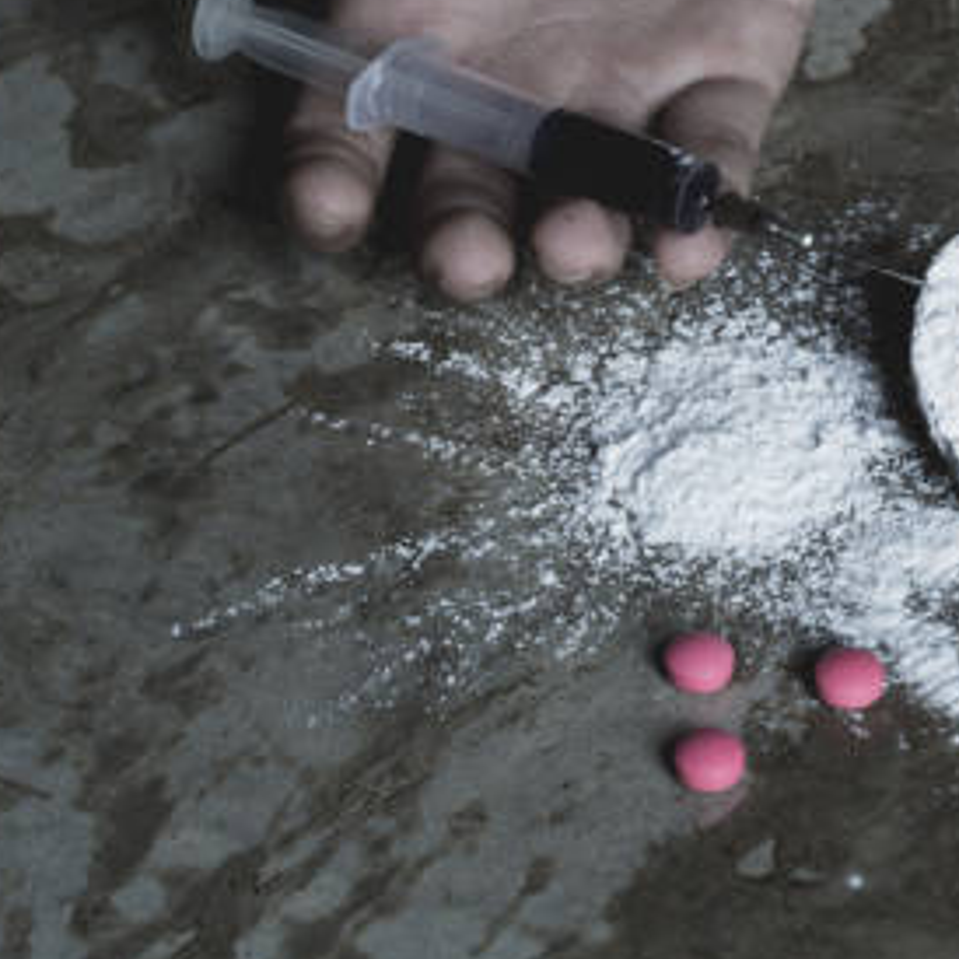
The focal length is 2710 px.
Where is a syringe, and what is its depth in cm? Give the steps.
Pixel: (481, 120)
Endpoints: (194, 15), (915, 281)
Apparent span = √((915 − 194)² + (281 − 15)²) = 769 px
Physical span ≈ 14.3 cm
Depth = focal length × physical span ÷ apparent span = 2710 × 14.3 ÷ 769 = 50.4 cm
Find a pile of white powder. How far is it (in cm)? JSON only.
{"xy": [719, 505], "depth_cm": 48.7}
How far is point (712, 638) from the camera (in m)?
0.46
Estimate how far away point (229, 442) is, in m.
0.50
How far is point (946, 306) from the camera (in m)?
0.49
